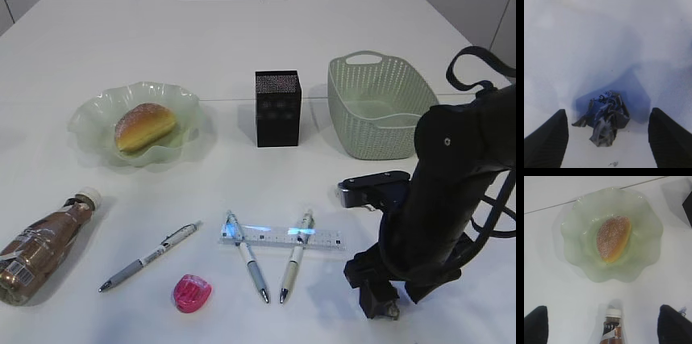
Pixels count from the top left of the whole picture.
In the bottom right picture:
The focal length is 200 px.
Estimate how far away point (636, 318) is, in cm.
44.0
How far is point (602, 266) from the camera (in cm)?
46.2
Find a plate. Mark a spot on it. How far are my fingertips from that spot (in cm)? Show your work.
Where the fingertips would meet: at (603, 319), depth ≈ 12.0 cm
Plate: at (648, 253), depth ≈ 44.3 cm
Ahead = object depth − fingertip depth = 44.3 − 12.0 = 32.3 cm
Right of the fingertips ≈ 10.6 cm
Down from the fingertips ≈ -6.2 cm
Distance = √(ahead² + right² + down²) = √(32.3² + 10.6² + (-6.2)²) = 34.6 cm
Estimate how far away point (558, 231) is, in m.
0.49
